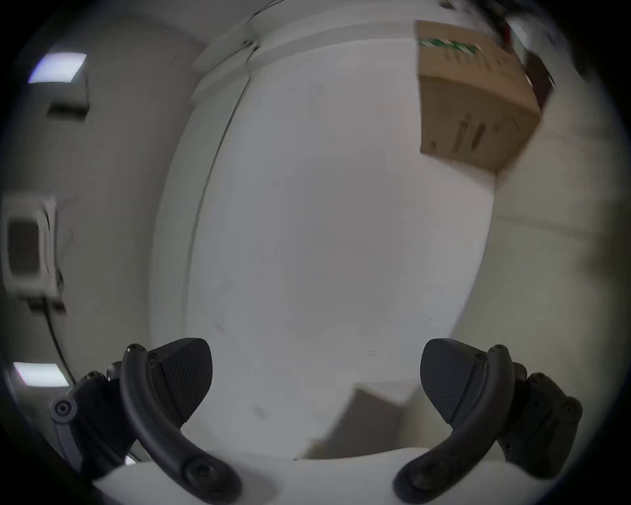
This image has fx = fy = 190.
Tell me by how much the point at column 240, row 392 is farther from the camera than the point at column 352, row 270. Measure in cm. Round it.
53 centimeters

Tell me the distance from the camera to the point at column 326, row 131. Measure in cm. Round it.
118 centimeters

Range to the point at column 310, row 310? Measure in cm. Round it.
127 centimeters

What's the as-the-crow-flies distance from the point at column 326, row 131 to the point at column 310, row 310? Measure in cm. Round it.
131 centimeters

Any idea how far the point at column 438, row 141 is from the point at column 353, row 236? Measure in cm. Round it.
76 centimeters

